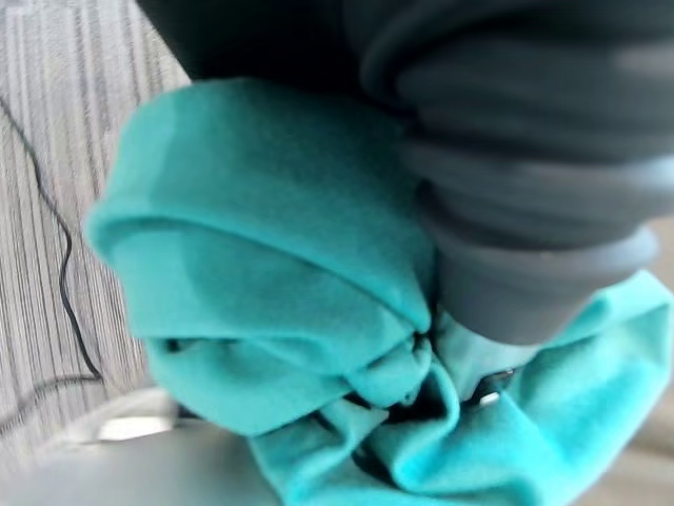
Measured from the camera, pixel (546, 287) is 75 mm away.
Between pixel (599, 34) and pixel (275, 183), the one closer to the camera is pixel (599, 34).
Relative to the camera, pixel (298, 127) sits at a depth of 86 mm.
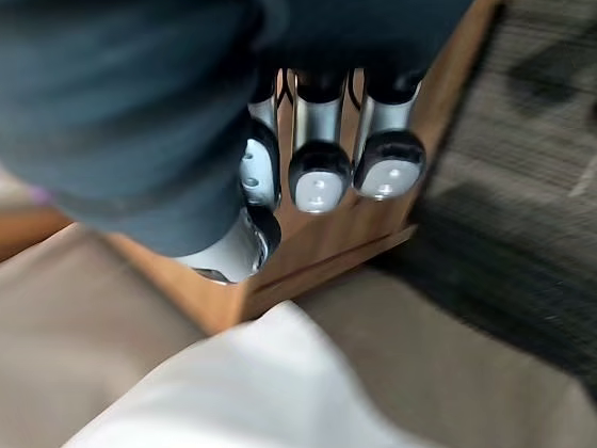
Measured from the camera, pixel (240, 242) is 84 mm away.
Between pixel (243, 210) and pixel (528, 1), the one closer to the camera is pixel (243, 210).
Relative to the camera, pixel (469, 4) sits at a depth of 67 mm.
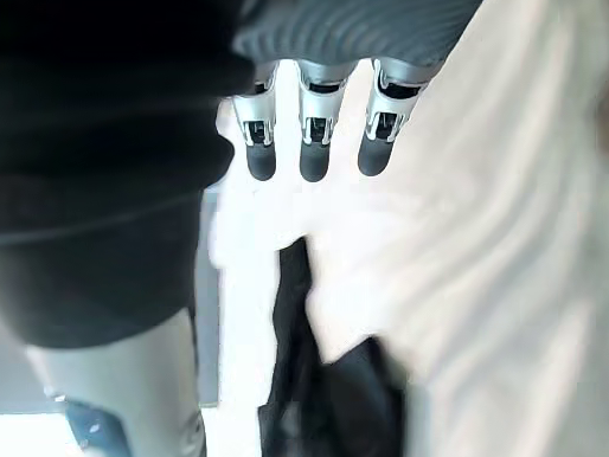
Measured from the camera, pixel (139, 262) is 60 mm away.
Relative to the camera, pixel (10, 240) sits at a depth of 49 mm.
